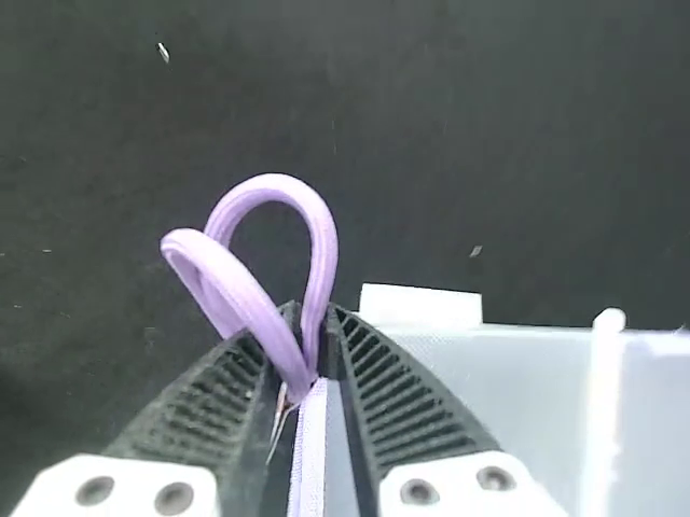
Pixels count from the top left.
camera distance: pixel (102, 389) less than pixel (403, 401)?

No

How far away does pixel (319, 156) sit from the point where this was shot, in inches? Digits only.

10.9

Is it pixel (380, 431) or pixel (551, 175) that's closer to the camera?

pixel (380, 431)

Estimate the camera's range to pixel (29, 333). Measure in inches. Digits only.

10.3

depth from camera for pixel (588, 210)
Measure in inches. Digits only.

10.5

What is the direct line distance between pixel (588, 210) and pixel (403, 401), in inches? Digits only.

8.5

